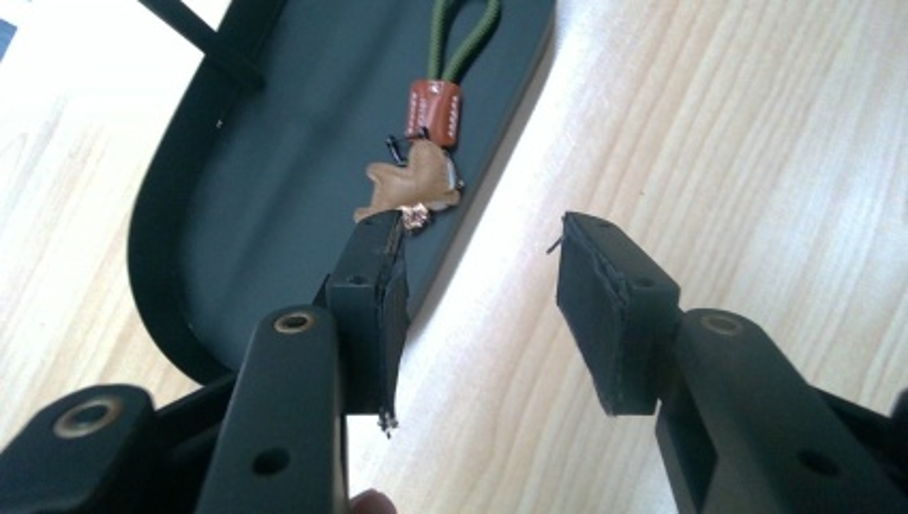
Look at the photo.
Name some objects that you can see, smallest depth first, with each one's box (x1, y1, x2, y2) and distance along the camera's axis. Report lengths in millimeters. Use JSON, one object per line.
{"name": "brown leather keychain", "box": [353, 0, 501, 231], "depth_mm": 232}
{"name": "dark grey tray", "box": [128, 0, 555, 381], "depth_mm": 261}

